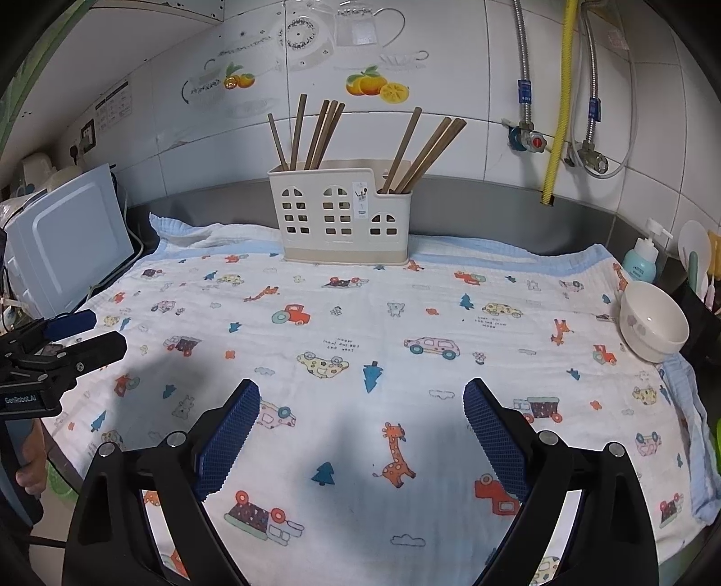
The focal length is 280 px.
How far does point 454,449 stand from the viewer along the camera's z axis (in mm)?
184

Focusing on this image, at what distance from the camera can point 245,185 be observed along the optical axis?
17.36 inches

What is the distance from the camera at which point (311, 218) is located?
0.37m

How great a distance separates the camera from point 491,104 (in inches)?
12.68

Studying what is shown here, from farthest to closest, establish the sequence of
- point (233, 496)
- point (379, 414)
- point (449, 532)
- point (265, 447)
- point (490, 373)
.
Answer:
point (490, 373) → point (379, 414) → point (265, 447) → point (233, 496) → point (449, 532)

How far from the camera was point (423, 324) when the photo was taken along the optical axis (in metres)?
0.30

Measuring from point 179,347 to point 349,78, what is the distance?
459 mm

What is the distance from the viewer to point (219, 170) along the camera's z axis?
1.476ft

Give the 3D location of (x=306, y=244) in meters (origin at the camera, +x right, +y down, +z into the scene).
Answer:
(-0.078, -0.091, 0.399)

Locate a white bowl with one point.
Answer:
(653,322)

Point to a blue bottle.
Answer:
(641, 261)

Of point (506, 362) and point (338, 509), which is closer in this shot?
point (338, 509)

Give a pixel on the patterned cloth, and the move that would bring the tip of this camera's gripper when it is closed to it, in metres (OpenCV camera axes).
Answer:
[360,342], offset (0.000, 0.000, 0.149)

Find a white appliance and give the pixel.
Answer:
(67,244)

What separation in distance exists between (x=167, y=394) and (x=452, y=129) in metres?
0.41

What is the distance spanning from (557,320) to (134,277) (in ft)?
2.31

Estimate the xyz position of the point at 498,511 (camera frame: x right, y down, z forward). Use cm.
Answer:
(9.8, 14.4, 13.7)

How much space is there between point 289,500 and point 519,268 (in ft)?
1.41

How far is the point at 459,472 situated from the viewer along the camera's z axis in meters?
0.17

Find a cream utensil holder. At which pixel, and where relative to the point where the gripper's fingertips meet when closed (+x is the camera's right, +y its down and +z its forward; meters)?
[343,217], offset (-0.023, -0.157, 0.231)

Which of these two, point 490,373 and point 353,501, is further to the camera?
point 490,373

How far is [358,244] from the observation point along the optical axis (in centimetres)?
38.4
